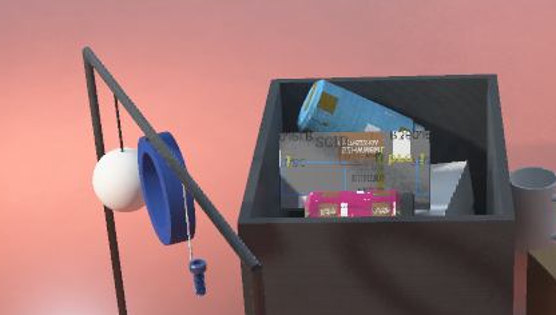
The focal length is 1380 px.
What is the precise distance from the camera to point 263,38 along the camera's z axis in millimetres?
2609

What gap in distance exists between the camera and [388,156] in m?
1.635

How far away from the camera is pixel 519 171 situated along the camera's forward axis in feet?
6.055

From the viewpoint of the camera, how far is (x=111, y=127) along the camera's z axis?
2288 mm

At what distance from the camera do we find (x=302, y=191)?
64.59 inches

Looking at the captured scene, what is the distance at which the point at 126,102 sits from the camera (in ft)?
4.355

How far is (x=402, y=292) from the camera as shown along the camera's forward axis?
1527 mm

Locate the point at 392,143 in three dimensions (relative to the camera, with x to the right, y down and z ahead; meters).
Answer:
(0.135, -0.017, 1.637)

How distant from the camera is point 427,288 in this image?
1522 millimetres

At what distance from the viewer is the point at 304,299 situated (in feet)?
5.061

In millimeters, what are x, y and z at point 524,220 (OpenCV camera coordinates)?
(324, 84, 1815)
